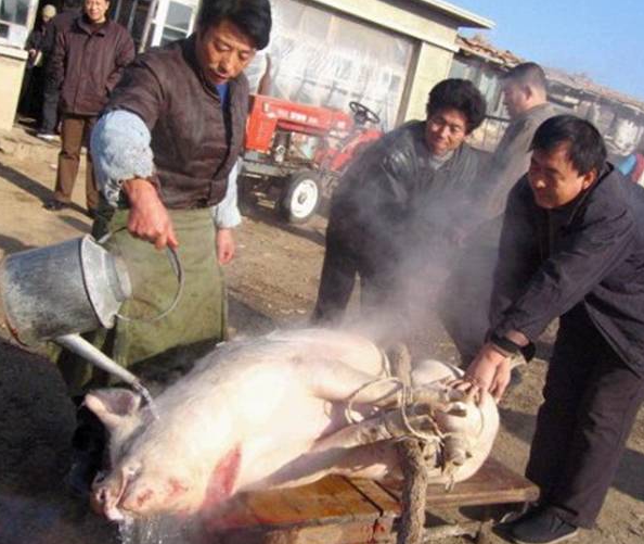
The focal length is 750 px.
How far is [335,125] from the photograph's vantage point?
35.5 feet

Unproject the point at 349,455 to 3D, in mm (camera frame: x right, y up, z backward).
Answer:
(107, -712, -2914)

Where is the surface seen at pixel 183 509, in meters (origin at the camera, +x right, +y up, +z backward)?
(-0.44, -0.76, -2.40)

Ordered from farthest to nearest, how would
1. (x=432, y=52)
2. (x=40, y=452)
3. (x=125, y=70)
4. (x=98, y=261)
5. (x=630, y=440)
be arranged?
1. (x=432, y=52)
2. (x=630, y=440)
3. (x=40, y=452)
4. (x=125, y=70)
5. (x=98, y=261)

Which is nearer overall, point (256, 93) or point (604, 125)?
point (256, 93)

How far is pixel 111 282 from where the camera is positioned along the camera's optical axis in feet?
8.21

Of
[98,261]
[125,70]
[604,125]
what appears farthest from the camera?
[604,125]

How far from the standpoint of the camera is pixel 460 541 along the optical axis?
3841 mm

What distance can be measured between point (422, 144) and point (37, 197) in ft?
18.7

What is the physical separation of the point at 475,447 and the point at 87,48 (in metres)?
6.85

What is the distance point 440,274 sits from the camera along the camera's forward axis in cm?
491

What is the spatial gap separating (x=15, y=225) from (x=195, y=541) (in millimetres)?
5557

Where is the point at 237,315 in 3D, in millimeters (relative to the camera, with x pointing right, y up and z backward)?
(-703, -363, -6295)

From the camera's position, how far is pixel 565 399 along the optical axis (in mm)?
3855

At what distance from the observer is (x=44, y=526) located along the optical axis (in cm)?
323

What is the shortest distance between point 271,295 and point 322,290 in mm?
2346

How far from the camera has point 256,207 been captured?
10796mm

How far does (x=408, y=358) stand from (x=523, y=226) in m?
1.11

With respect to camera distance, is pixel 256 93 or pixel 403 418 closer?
pixel 403 418

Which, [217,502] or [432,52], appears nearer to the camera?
[217,502]

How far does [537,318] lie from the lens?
3072mm

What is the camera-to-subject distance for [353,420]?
2864 mm

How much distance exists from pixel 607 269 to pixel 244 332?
3.23 m
